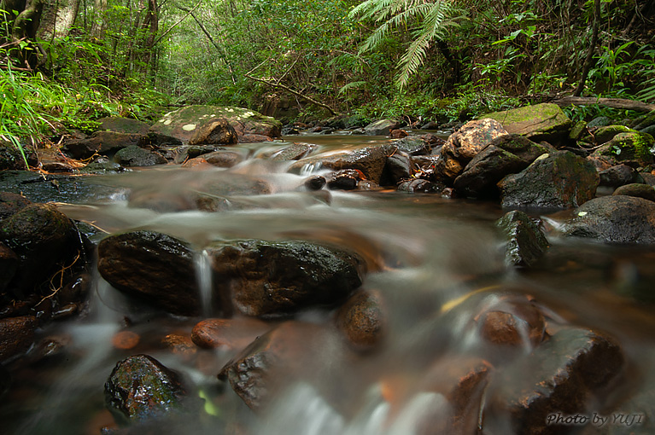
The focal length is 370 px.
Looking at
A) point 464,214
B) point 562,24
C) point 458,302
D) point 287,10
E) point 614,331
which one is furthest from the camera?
point 287,10

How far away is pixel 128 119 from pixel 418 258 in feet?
19.4

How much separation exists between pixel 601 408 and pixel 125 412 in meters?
1.99

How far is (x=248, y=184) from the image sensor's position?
14.9ft

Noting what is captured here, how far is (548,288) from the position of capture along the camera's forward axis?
7.18 ft

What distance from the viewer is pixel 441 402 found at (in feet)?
5.20

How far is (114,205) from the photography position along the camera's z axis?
11.7 feet

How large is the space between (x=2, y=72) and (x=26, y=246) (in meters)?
2.37

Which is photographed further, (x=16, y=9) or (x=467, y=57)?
(x=467, y=57)

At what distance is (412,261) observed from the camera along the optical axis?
2641mm

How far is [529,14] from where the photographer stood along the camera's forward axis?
6312 millimetres

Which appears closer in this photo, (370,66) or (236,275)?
(236,275)

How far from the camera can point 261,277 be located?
2.24 meters

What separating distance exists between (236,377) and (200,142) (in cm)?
588

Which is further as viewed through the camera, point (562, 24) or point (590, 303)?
point (562, 24)

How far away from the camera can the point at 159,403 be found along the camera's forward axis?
1.70 meters

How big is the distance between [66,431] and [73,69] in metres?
8.13

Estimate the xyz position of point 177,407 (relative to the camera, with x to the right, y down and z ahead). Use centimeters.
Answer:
(-70, 89, 172)

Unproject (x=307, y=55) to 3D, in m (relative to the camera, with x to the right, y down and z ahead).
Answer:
(-0.61, -5.06, 11.45)

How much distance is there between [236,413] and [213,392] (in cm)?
17

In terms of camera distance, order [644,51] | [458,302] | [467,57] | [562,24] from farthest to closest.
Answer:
[467,57]
[562,24]
[644,51]
[458,302]

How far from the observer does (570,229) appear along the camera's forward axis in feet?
9.66

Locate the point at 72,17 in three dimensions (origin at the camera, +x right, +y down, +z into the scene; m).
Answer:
(-5.49, -4.31, 7.91)
